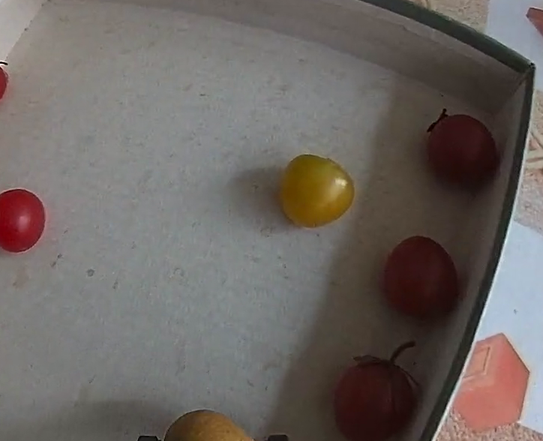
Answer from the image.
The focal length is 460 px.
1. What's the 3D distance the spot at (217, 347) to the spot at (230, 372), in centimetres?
0.9
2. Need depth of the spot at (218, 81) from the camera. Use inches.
6.5
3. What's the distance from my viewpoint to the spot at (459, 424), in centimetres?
13.1
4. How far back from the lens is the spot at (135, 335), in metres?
0.139
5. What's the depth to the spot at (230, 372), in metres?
0.135
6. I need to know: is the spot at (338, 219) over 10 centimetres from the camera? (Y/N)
Y
